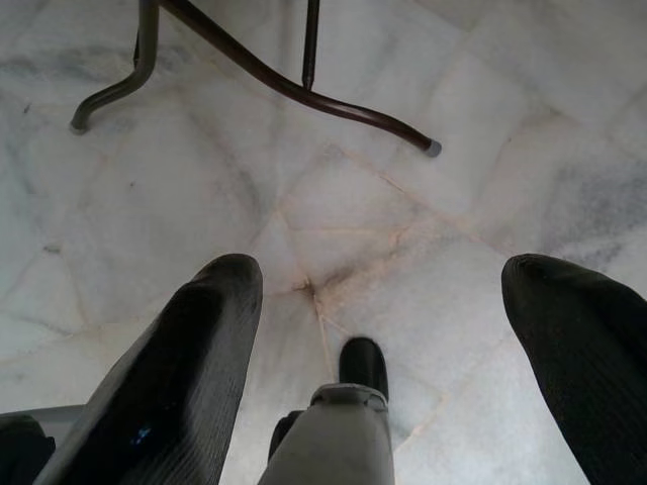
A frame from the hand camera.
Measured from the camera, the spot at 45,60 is 32.9 inches away.
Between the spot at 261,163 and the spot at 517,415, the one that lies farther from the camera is the spot at 261,163.
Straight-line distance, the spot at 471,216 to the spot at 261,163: 14.3 inches.
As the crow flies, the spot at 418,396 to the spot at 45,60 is 38.1 inches.
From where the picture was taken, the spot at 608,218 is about 25.1 inches away.
